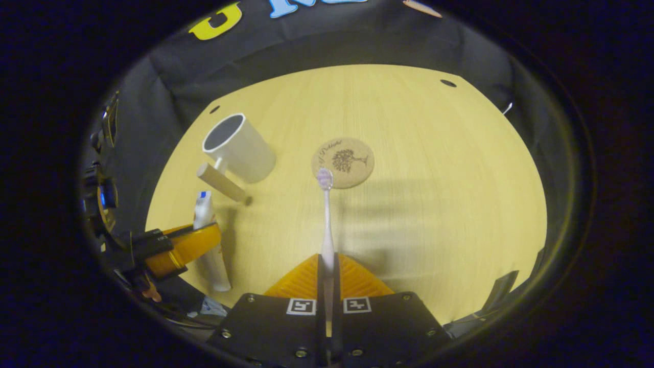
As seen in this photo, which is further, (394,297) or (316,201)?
(316,201)

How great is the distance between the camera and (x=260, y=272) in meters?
0.17

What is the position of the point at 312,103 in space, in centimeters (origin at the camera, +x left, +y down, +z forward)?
(3.3, -21.5, 32.0)

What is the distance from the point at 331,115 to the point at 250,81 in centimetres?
64.8

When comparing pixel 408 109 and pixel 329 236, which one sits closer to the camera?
pixel 329 236

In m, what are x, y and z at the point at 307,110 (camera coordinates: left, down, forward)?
(0.042, -0.188, 0.309)

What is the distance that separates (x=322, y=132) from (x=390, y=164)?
0.13 metres

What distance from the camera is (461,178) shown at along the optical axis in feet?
0.59

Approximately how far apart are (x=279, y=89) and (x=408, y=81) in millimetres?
395

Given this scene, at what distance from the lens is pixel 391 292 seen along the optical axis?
0.08 m

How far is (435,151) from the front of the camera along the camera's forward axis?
0.685 ft

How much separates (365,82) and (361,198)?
375 millimetres

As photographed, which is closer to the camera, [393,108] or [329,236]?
[329,236]

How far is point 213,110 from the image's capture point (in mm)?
437

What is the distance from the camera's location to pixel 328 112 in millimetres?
291

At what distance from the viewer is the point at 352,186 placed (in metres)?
0.20

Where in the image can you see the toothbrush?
(326, 217)

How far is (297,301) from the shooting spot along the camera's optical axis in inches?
2.60
